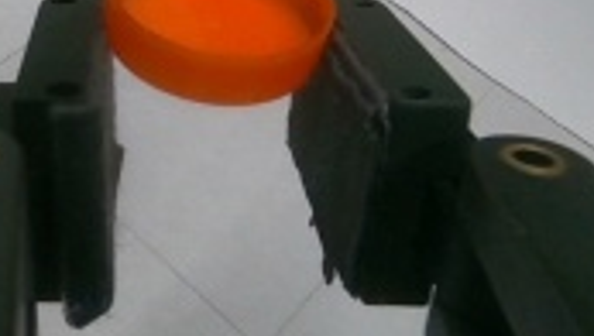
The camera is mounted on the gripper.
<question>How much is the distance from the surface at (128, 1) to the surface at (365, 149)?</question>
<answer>4.6 cm</answer>
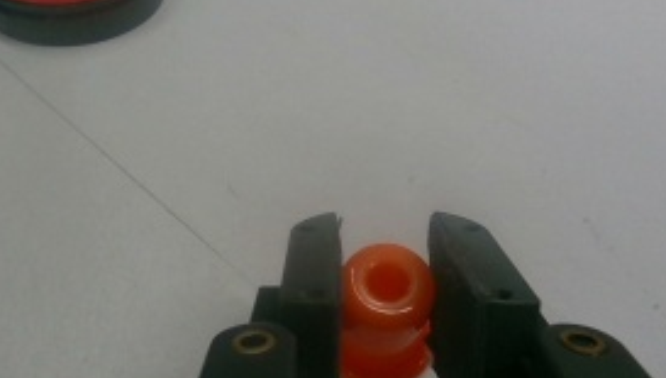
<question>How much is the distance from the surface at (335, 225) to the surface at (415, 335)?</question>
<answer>2.6 cm</answer>
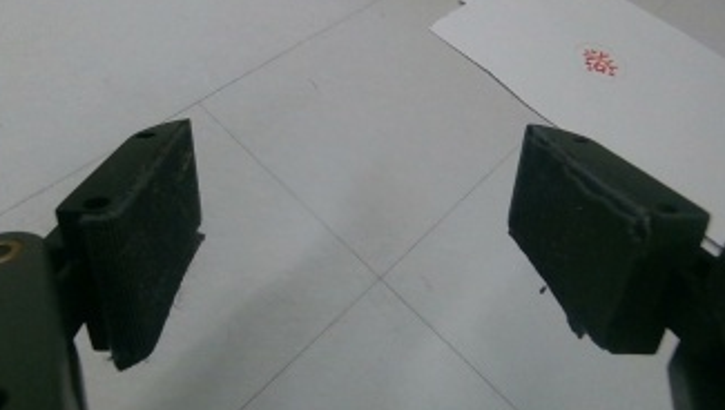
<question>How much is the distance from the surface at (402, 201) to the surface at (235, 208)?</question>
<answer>5.5 cm</answer>
